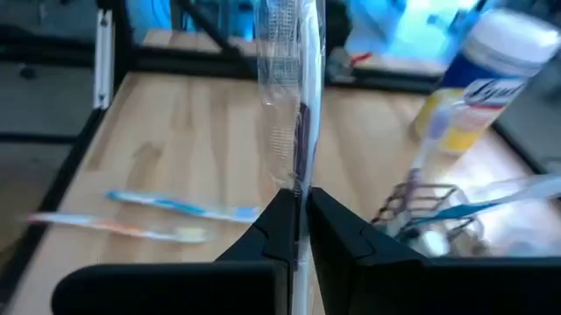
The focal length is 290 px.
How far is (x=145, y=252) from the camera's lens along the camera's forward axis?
29.9 centimetres

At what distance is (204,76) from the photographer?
1.758ft

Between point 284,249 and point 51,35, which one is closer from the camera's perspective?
point 284,249

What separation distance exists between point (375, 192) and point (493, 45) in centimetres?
25.0

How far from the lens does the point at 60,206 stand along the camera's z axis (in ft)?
1.040

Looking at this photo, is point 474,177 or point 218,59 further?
point 218,59

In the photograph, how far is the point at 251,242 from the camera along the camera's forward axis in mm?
66

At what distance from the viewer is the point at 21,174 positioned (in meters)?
0.338

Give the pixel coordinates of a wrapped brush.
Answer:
(294, 131)

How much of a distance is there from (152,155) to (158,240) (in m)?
0.129

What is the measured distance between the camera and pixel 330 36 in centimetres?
51.6

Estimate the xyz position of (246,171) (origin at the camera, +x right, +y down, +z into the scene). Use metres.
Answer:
(-0.045, 0.023, 0.398)

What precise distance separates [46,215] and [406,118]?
22.51 inches

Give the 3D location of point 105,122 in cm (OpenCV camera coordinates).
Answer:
(-25.4, -4.7, 41.6)

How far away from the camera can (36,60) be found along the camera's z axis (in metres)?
0.490

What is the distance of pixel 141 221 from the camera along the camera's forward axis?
322 millimetres

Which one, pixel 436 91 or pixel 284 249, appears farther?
pixel 436 91

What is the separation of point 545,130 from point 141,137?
9.106 ft
